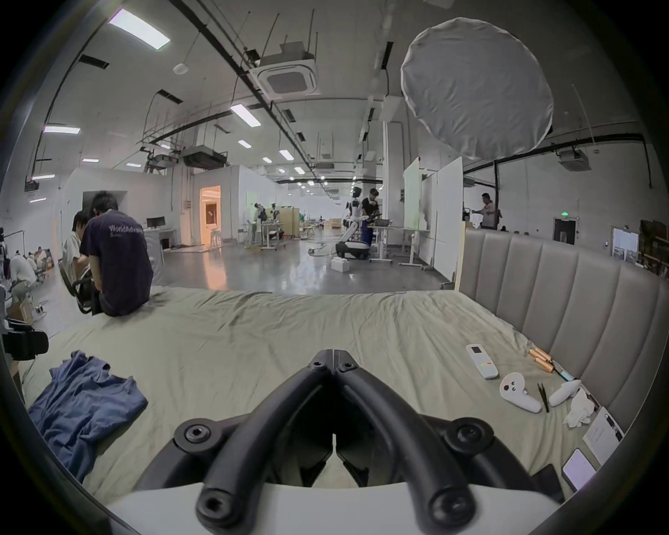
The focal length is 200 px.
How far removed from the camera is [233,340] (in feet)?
1.766

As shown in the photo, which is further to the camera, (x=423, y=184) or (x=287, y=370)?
(x=423, y=184)

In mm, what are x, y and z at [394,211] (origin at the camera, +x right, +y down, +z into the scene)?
(1741, -1624, 5408)

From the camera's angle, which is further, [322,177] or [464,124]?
[322,177]

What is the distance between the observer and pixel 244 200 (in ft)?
21.085

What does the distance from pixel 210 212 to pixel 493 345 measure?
26.829 feet

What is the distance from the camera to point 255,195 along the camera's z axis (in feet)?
22.922

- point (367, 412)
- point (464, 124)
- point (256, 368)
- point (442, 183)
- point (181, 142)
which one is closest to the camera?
point (367, 412)

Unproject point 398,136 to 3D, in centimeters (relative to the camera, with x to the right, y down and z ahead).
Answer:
(194.8, -405.2, 501.6)

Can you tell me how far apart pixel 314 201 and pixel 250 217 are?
8.096 feet

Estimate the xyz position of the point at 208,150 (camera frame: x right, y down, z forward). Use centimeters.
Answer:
(-419.2, -389.2, 496.6)

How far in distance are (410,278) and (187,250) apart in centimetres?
643.9

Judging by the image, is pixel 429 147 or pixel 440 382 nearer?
pixel 440 382

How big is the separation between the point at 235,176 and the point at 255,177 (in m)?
1.009

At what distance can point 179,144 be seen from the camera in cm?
472.5

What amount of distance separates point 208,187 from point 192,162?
117.3 centimetres

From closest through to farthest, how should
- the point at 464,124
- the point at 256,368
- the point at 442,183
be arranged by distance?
the point at 256,368
the point at 464,124
the point at 442,183

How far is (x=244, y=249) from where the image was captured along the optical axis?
5384 mm

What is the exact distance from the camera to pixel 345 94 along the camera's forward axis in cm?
445.4

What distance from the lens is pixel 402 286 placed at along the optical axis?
253.5cm

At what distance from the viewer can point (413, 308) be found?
0.782 m

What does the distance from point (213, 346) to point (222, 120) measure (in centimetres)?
754.9

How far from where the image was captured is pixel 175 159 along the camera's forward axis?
494.6 cm
